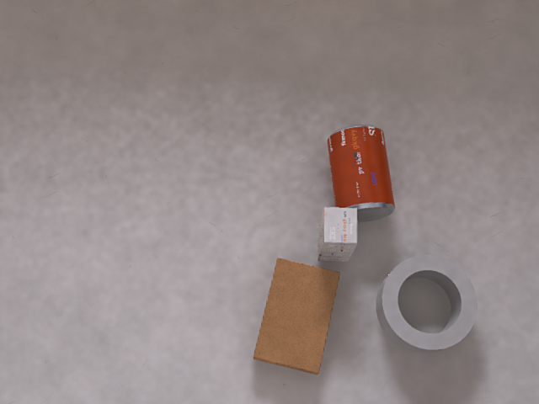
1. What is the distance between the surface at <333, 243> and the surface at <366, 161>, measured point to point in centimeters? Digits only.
12
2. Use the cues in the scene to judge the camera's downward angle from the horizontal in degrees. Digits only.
73
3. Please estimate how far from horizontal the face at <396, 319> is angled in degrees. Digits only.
0
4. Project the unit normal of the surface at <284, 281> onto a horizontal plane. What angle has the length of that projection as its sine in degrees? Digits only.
0
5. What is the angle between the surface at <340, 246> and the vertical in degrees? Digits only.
2
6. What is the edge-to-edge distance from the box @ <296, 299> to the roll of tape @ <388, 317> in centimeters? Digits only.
5
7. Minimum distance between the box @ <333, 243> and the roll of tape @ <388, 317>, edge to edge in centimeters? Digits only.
5
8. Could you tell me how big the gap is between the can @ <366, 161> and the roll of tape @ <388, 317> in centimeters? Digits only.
6
